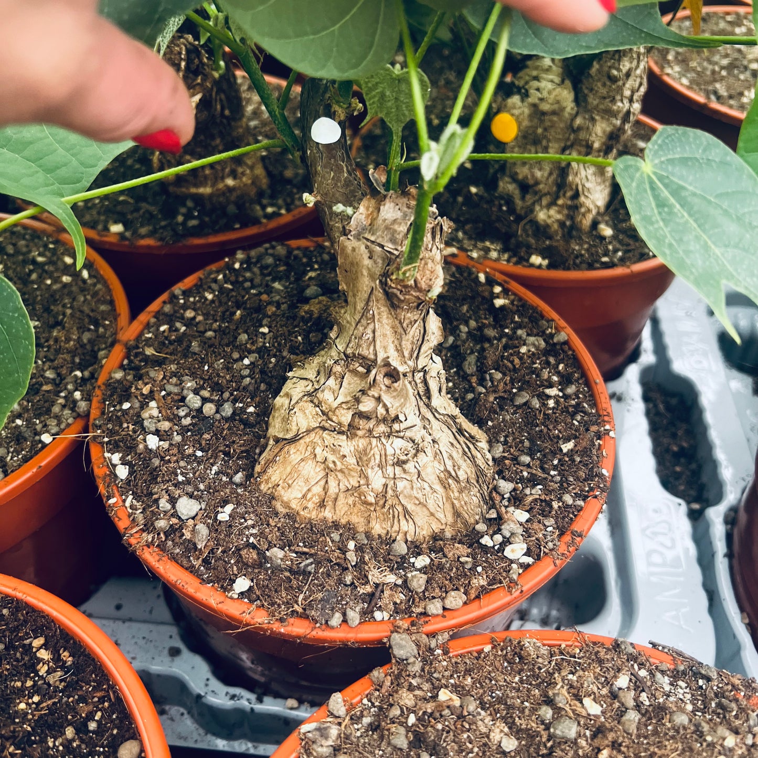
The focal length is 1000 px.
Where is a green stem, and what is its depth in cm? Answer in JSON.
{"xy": [520, 157], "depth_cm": 23.5}
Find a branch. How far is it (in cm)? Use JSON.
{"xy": [329, 162], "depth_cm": 26.9}
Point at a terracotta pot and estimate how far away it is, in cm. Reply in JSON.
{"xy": [301, 638], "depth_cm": 25.4}
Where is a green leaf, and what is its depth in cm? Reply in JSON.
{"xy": [391, 95], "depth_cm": 23.5}
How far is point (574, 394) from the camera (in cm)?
30.7
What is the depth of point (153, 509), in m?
0.275
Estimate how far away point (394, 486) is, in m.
0.271
